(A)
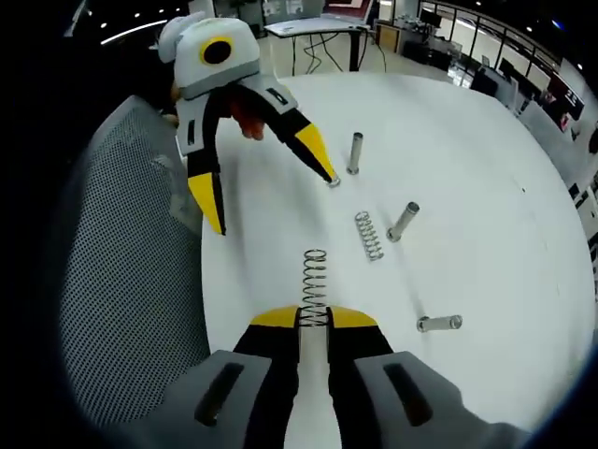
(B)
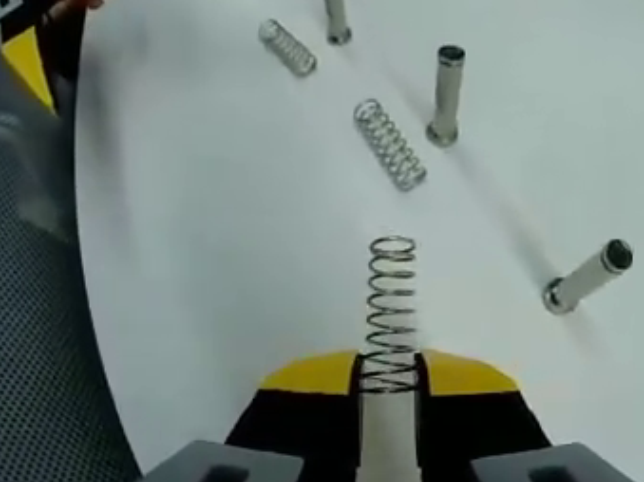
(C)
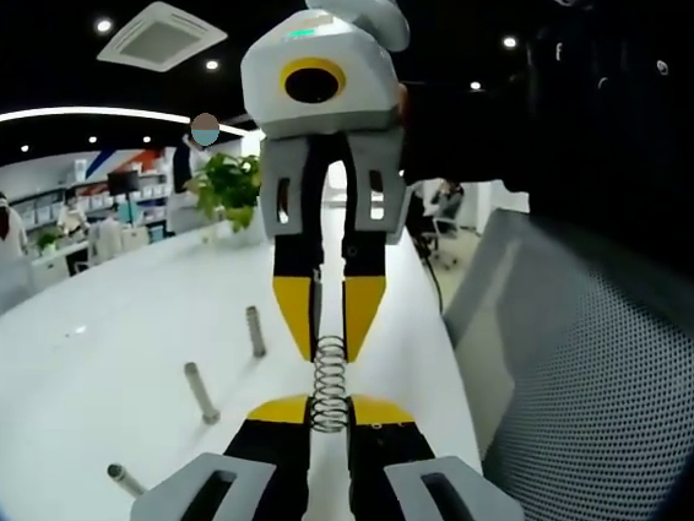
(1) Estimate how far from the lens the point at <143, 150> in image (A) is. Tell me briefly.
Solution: Approximately 18.0 centimeters.
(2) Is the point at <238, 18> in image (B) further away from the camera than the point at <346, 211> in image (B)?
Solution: Yes.
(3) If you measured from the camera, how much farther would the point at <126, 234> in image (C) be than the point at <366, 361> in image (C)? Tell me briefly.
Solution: Something like 192.4 centimeters.
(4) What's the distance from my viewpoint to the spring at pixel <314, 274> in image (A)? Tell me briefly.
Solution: Roughly 18.9 centimeters from the viewpoint.
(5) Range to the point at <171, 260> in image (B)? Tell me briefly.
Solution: Around 20.0 centimeters.
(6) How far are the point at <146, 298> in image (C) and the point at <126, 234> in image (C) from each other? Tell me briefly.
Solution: Close to 277.9 centimeters.
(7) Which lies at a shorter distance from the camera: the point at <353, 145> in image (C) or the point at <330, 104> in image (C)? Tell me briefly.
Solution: Should be the point at <330, 104> in image (C).
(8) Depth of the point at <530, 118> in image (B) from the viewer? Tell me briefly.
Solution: About 19.6 centimeters from the camera.
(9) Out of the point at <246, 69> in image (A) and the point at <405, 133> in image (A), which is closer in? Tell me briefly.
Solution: The point at <246, 69> in image (A), it seems.
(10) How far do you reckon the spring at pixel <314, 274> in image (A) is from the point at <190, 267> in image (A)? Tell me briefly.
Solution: roughly 16.0 centimeters
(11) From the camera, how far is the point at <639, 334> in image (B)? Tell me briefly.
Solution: Close to 14.3 centimeters.
